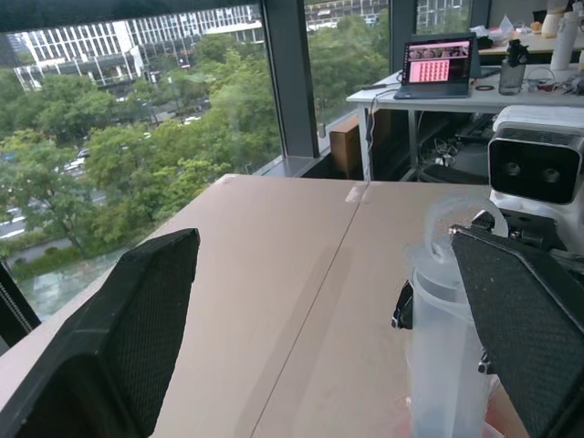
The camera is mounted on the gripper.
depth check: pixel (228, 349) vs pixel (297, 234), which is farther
Pixel (297, 234).
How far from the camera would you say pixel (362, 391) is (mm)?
367 mm.
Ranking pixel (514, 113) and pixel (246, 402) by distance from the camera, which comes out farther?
Pixel (246, 402).
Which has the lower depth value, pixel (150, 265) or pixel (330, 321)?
Pixel (150, 265).
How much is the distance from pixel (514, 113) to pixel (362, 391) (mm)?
292 mm.
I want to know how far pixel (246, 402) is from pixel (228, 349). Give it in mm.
78 mm.
